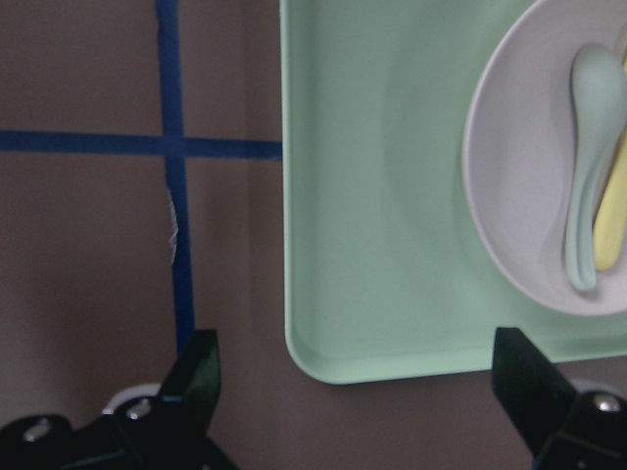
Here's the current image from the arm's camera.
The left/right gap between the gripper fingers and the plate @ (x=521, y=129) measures 9.9 cm to the right.
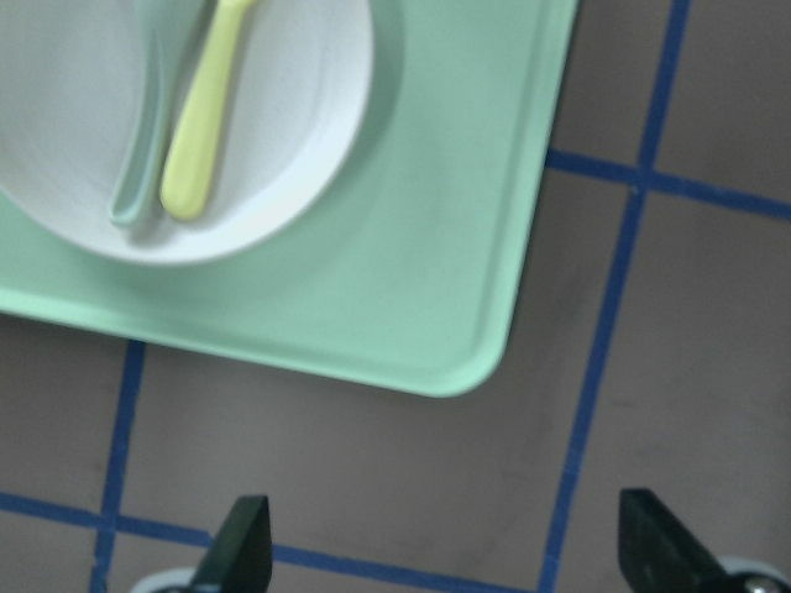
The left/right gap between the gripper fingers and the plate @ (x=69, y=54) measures 17.4 cm to the left.
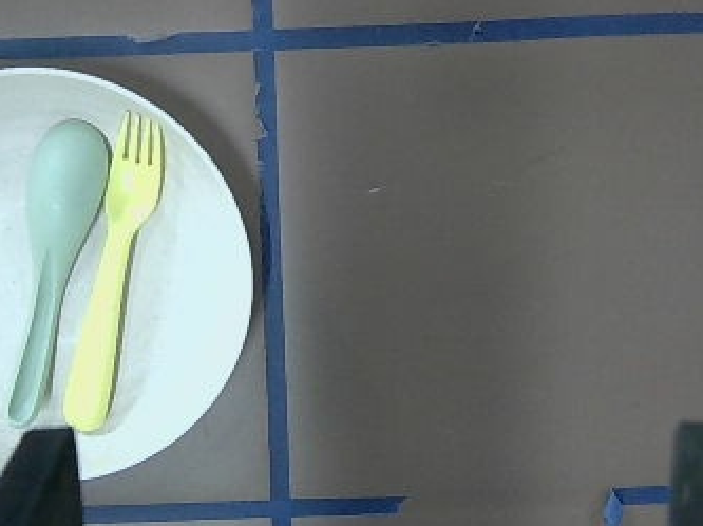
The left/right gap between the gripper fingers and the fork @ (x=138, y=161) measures 9.5 cm to the left.
